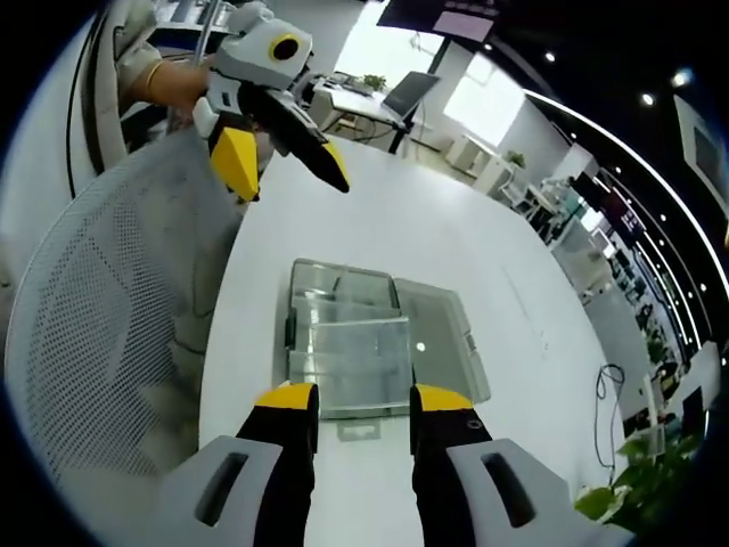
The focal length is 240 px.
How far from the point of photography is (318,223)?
0.374m

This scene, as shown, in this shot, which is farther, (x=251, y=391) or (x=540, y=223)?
(x=540, y=223)

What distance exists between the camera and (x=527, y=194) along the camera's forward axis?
9.155ft

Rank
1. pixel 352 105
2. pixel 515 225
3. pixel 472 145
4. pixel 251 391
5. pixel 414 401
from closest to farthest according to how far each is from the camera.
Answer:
pixel 414 401
pixel 251 391
pixel 352 105
pixel 515 225
pixel 472 145

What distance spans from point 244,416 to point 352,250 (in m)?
0.270

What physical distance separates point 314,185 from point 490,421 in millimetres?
503

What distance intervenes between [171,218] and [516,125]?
6094 millimetres

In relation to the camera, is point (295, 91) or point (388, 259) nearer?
point (388, 259)

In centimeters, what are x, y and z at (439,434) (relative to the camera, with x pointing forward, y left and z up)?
(6.4, -2.4, -5.1)

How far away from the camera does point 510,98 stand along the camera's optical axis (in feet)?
11.024

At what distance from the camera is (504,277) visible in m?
0.508

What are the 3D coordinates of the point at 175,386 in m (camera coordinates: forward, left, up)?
(0.153, 0.173, -0.099)

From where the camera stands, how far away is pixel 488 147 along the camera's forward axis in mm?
4246

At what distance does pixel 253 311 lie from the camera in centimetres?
24.1

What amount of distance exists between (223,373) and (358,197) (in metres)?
0.401

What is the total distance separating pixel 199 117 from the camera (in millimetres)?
108

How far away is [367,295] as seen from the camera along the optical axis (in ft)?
0.914

